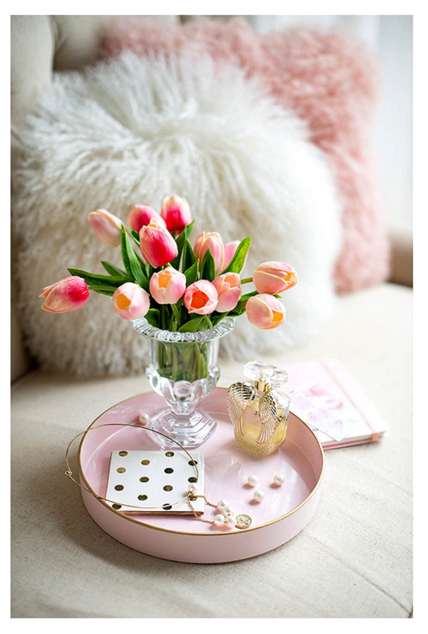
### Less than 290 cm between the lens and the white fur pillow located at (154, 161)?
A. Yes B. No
A

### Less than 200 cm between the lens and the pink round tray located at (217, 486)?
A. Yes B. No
A

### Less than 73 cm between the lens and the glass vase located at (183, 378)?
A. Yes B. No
B

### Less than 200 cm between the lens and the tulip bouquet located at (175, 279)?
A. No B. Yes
B

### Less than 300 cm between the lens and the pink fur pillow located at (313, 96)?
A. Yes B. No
A

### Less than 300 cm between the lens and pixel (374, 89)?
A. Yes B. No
A

